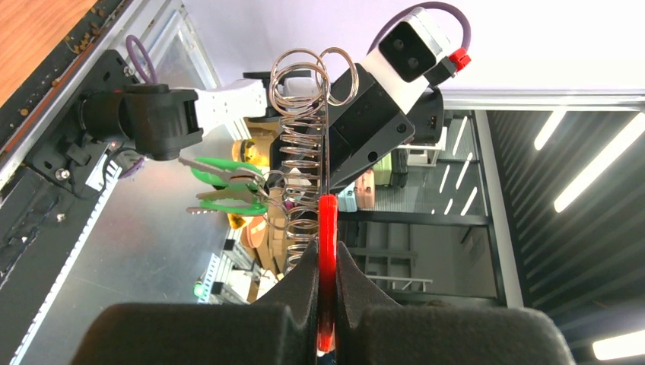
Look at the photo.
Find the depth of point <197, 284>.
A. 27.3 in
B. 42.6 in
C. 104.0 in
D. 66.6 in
A
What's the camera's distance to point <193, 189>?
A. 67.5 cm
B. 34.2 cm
A
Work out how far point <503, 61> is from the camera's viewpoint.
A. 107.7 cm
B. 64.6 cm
B
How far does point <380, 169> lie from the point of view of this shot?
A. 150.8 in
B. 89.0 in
A
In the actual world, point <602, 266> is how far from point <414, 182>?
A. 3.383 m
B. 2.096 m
B
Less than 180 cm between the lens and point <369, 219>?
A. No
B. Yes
A
